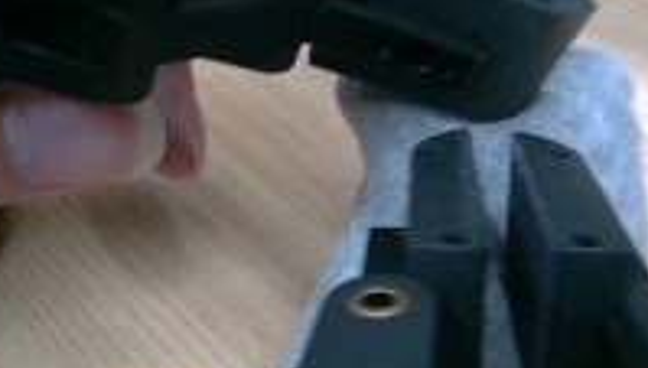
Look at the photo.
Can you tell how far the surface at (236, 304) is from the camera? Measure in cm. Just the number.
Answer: 14.2
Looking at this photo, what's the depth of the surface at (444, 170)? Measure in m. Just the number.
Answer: 0.087
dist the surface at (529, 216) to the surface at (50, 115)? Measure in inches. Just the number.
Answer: 2.6
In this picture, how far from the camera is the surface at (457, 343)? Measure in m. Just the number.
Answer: 0.073
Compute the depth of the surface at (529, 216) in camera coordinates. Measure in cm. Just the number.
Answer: 7.8
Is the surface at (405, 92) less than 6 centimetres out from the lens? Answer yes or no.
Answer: no
